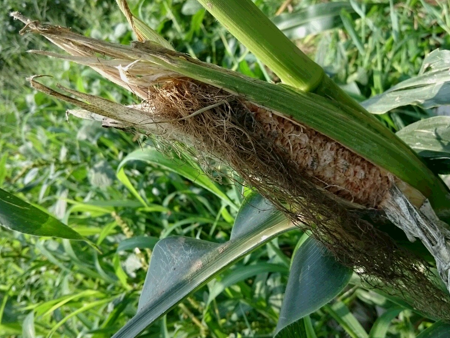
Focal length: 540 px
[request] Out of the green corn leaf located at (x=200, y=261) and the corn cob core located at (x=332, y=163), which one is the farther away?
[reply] the green corn leaf
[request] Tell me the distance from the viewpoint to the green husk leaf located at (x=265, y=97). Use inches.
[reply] 10.9 in
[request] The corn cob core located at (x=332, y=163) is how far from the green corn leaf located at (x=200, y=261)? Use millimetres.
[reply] 116 mm
